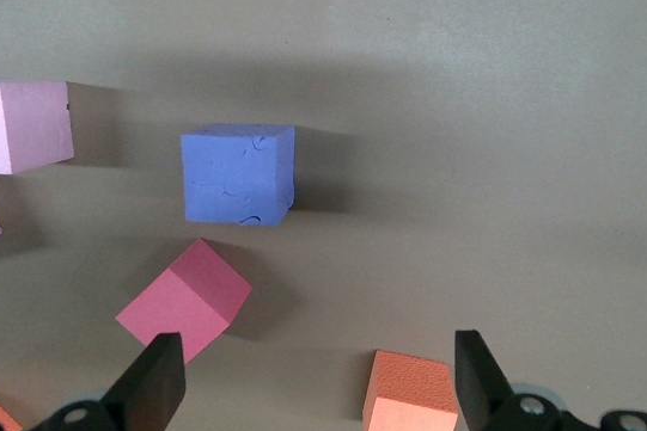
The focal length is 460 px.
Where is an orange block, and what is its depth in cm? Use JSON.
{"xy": [410, 406], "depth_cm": 32.7}
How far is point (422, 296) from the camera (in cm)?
37.1
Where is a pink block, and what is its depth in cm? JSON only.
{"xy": [195, 299], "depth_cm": 31.9}
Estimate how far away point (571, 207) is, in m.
0.348
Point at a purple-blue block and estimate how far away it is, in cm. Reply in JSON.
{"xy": [237, 165], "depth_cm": 29.6}
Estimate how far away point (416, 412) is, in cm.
32.7
